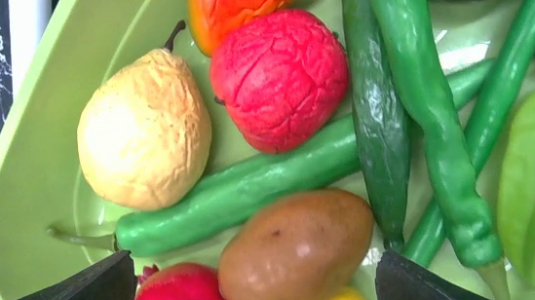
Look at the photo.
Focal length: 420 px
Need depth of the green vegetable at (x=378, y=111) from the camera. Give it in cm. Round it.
20
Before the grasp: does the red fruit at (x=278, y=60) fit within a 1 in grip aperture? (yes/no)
no
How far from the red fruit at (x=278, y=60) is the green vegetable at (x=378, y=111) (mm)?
52
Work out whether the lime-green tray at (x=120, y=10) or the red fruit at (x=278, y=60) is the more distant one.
lime-green tray
